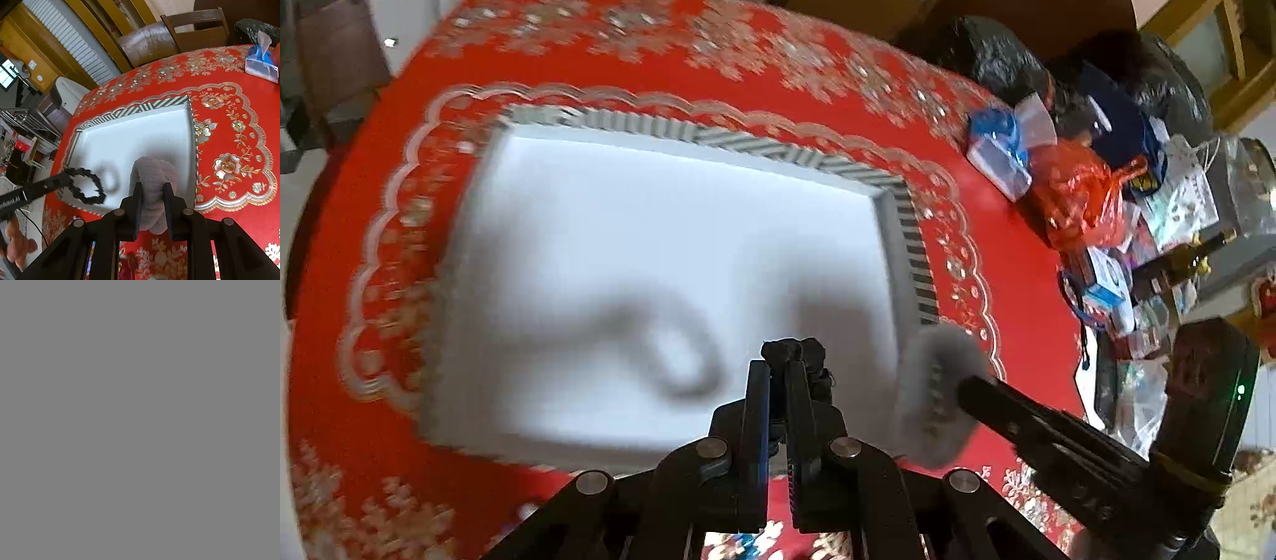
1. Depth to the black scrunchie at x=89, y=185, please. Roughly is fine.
The distance from the camera to the black scrunchie at x=89, y=185 is 286 mm.
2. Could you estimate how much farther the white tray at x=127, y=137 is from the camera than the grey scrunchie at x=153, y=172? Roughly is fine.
Subtracting the depth of the grey scrunchie at x=153, y=172 from that of the white tray at x=127, y=137 gives 183 mm.
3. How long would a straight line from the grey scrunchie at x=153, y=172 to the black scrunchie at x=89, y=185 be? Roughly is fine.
The straight-line distance between the grey scrunchie at x=153, y=172 and the black scrunchie at x=89, y=185 is 227 mm.
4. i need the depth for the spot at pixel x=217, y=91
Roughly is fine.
From the lens, the spot at pixel x=217, y=91 is about 257 mm away.
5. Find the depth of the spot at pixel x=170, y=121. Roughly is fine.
The distance between the lens and the spot at pixel x=170, y=121 is 269 mm.
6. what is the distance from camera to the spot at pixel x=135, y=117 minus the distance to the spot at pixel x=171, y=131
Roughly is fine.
The additional distance from the camera to the spot at pixel x=135, y=117, beyond the spot at pixel x=171, y=131, is 62 mm.
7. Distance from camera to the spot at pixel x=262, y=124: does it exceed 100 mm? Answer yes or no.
yes
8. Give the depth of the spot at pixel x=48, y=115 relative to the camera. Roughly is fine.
The camera is separated from the spot at pixel x=48, y=115 by 918 mm.
